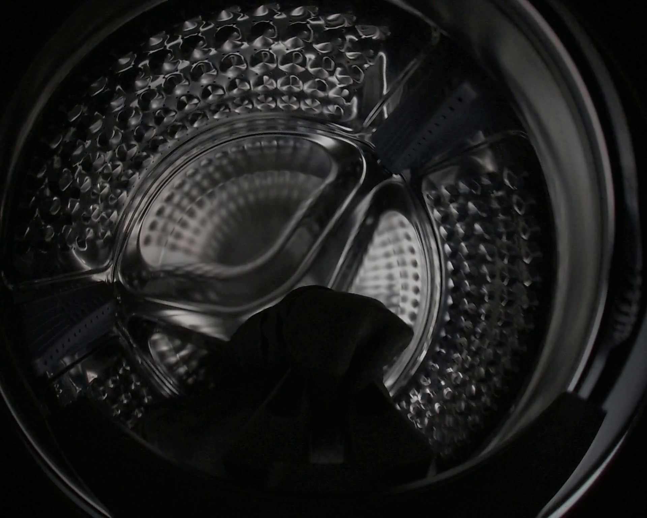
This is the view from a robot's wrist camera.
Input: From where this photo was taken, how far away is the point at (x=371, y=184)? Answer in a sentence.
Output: The point at (x=371, y=184) is at a depth of 0.225 meters.
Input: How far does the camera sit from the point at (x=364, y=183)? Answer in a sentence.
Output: The depth of the point at (x=364, y=183) is 0.222 meters.
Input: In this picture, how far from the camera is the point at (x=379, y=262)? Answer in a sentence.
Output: Seen from the camera, the point at (x=379, y=262) lies at a depth of 0.240 meters.
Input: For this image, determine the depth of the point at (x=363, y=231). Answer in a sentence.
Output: The point at (x=363, y=231) appears at a camera distance of 0.222 meters.
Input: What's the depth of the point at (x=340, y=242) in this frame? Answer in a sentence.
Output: The depth of the point at (x=340, y=242) is 0.208 meters.
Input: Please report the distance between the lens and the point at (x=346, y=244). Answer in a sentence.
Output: Seen from the camera, the point at (x=346, y=244) lies at a depth of 0.210 meters.
